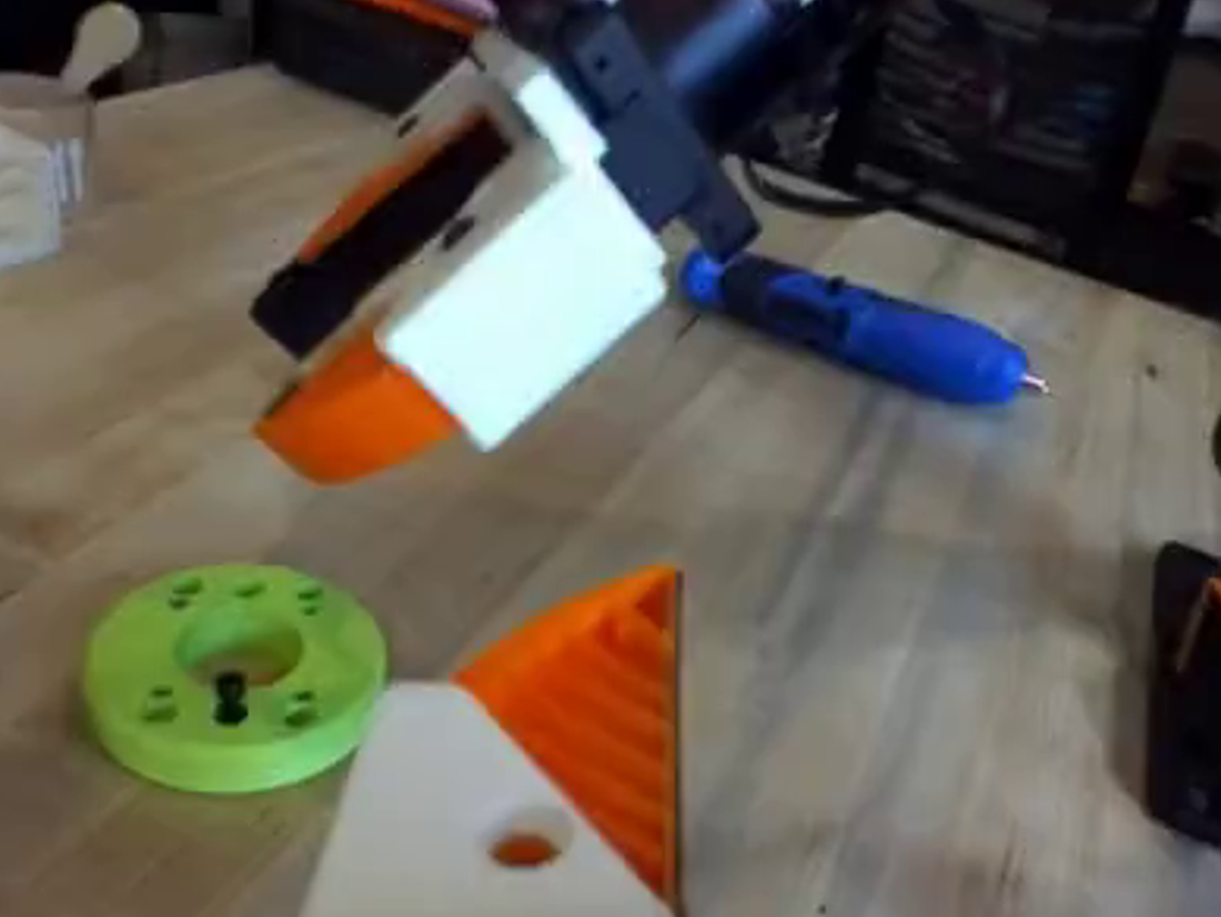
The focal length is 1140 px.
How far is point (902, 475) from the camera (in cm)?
60.8
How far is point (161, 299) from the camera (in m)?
0.579
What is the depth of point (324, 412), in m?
0.288
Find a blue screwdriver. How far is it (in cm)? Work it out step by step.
Pixel: (864, 312)
Opposite edges: (848, 365), (872, 291)
Span in the image = sqrt((872 - 848)^2 + (365 - 291)^2) = 78 px
Actual span: about 4.6 cm
Distance = focal length * actual span / span in the image = 1140 * 4.6 / 78 = 67.2 cm
